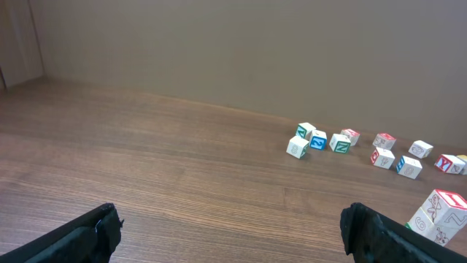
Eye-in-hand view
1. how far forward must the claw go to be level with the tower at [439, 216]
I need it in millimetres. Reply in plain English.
Looking down the gripper's axis, the fingertips are behind the tower at [439, 216] by 128 mm.
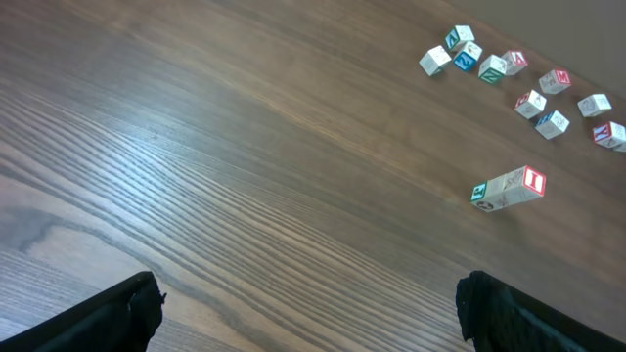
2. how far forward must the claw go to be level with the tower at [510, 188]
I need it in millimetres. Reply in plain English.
Looking down the gripper's axis, the fingertips are behind the tower at [510, 188] by 269 mm.
